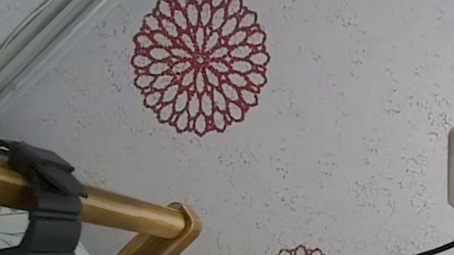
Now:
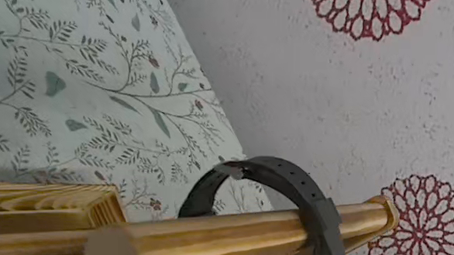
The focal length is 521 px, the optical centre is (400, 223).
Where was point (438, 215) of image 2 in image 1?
out of view
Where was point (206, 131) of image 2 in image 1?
hidden
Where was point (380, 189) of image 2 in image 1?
out of view
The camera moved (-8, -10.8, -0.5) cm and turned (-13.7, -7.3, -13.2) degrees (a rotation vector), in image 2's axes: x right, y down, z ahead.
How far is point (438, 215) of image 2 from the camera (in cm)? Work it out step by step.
Same point in image 1: out of view, so can't triangulate
Estimated depth ≈ 78.0 cm
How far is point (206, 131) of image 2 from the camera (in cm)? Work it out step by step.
Same point in image 1: hidden, so can't triangulate
Estimated depth ≈ 66.3 cm
